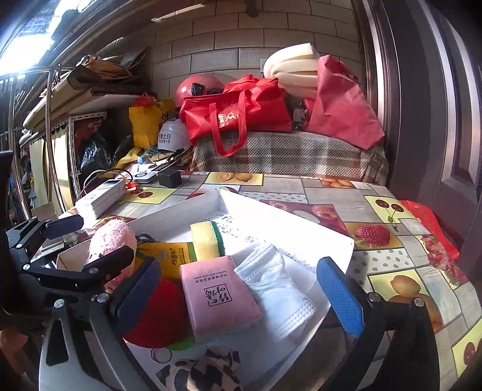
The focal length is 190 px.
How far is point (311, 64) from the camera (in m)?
0.507
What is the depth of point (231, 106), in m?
0.592
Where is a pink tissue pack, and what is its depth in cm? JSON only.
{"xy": [217, 298], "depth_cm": 12.5}
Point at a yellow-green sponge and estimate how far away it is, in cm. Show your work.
Position in the image: (206, 241)
Edges: (192, 243), (221, 236)
Size in the image = sqrt((221 - 192)^2 + (243 - 236)^2) = 30 px
Real size ≈ 3.0 cm
Distance = focal length * real size / size in the image = 190 * 3.0 / 30 = 19.0 cm
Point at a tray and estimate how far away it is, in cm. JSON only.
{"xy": [289, 223], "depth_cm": 24.9}
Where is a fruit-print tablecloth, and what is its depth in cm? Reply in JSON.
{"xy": [377, 235], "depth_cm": 26.2}
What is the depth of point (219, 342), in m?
0.107
